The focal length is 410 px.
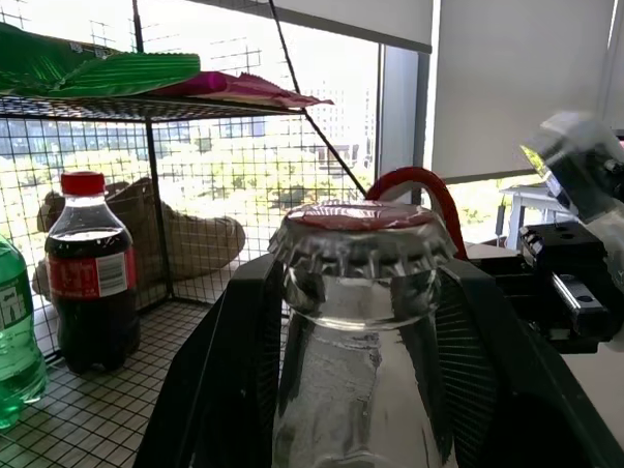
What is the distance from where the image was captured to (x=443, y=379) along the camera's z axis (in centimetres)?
8.4

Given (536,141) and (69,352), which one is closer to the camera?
(536,141)

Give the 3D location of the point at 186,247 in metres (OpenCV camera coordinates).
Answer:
(-0.156, 0.017, 0.512)

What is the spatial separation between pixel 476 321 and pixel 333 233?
30 millimetres

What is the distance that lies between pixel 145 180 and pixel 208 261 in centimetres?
13.5

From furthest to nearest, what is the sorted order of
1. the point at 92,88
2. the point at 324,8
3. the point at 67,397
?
the point at 324,8, the point at 67,397, the point at 92,88

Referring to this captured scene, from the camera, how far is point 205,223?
1.759ft

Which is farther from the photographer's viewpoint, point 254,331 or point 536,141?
point 536,141

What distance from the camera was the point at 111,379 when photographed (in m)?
0.320

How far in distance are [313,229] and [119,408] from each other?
278mm

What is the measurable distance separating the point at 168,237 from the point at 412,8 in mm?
965

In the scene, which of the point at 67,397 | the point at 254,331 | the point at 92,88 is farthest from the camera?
the point at 67,397

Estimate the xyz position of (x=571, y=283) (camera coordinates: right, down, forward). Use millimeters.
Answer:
(103, 19, 160)

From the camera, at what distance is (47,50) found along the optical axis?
0.144 meters

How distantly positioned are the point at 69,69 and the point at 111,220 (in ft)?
0.657

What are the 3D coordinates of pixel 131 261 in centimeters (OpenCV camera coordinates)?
(-14.9, 2.3, 33.8)

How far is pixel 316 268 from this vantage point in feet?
0.254

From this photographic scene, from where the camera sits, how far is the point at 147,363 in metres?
0.341

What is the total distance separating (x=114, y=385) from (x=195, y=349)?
291 mm

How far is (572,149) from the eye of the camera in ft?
0.484

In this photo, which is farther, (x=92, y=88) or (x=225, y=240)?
(x=225, y=240)

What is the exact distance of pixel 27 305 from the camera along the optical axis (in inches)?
10.69

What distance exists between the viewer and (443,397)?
83 mm
